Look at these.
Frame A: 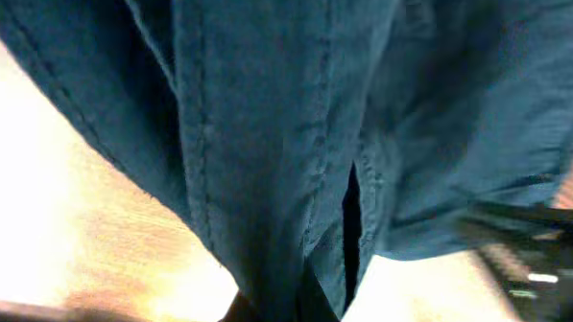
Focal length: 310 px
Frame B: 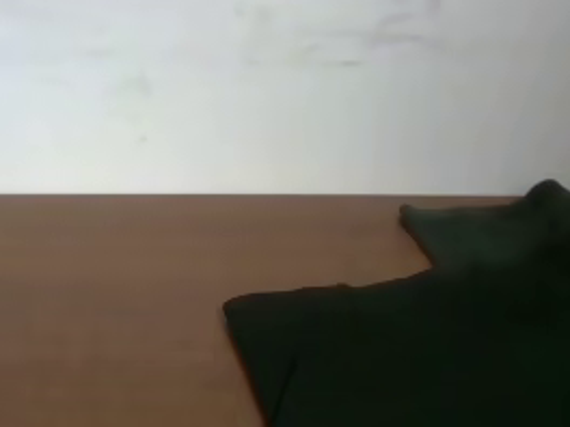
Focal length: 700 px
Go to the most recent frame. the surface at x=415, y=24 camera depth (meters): 0.608
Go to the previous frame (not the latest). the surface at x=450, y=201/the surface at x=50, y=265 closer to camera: surface at x=50, y=265
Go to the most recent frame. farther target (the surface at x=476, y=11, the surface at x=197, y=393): surface at x=476, y=11
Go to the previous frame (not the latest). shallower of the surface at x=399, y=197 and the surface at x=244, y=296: surface at x=244, y=296
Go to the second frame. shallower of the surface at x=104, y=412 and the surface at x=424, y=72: surface at x=104, y=412
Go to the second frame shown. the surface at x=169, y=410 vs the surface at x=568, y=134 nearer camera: surface at x=169, y=410
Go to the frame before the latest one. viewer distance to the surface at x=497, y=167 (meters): 0.340
